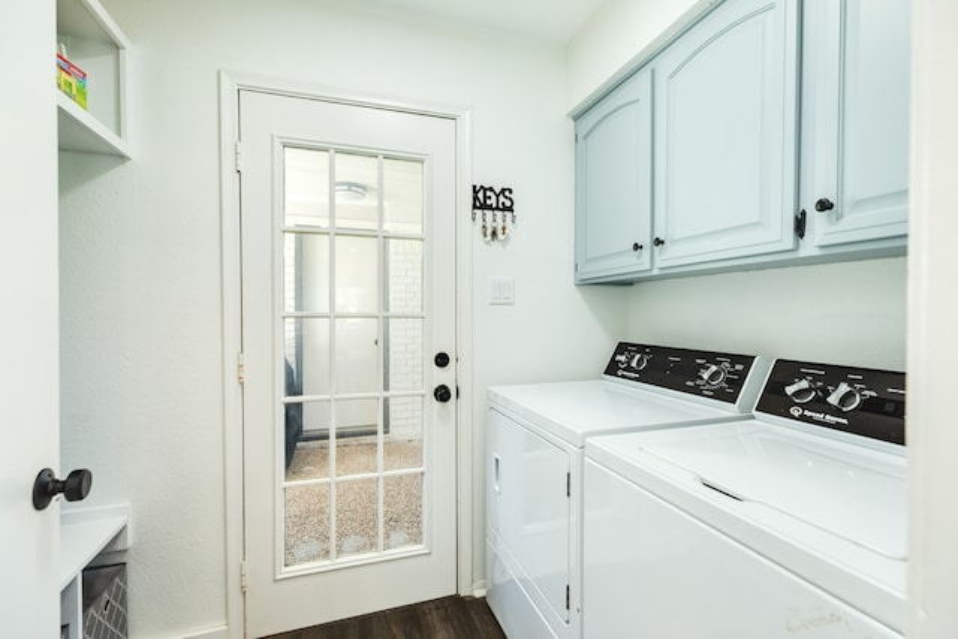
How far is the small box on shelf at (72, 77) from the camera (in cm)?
130.7
